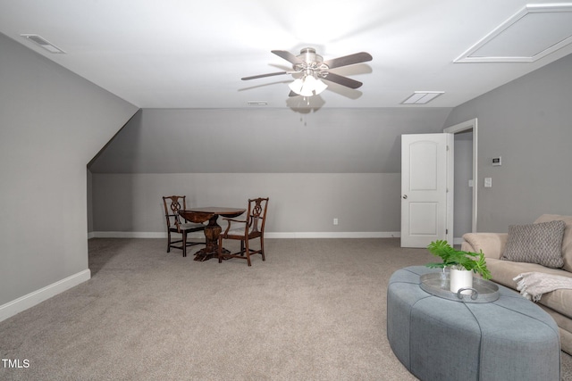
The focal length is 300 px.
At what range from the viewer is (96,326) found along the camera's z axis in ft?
7.84

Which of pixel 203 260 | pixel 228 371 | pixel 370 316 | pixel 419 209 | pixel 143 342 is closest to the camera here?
pixel 228 371

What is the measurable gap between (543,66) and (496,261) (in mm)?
2060

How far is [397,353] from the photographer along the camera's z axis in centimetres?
192

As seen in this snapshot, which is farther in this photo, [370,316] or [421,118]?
[421,118]

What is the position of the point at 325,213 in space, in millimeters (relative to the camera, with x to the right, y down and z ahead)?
(792, 462, 5969)

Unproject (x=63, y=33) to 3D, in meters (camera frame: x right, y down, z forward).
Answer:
(-1.75, -1.24, 2.36)

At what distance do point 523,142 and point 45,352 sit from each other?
15.5 ft

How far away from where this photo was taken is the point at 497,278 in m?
2.52

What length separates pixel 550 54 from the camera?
108 inches

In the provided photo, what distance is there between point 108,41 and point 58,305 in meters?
2.42

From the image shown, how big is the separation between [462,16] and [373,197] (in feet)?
13.5

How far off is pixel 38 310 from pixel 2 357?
2.67 ft

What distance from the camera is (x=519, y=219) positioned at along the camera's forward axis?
11.0ft

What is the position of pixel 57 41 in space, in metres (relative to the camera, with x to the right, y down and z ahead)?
(-1.90, -1.24, 2.49)

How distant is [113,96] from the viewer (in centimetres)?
391

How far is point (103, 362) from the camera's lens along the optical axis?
75.0 inches

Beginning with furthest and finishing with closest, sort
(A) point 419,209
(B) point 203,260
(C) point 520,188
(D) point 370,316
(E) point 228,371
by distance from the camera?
(A) point 419,209 > (B) point 203,260 > (C) point 520,188 > (D) point 370,316 > (E) point 228,371

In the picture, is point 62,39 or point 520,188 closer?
point 62,39

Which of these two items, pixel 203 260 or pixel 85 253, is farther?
pixel 203 260

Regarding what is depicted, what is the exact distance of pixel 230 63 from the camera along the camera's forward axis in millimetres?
2980

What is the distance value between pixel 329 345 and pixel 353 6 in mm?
2320

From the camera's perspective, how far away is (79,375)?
1784 mm
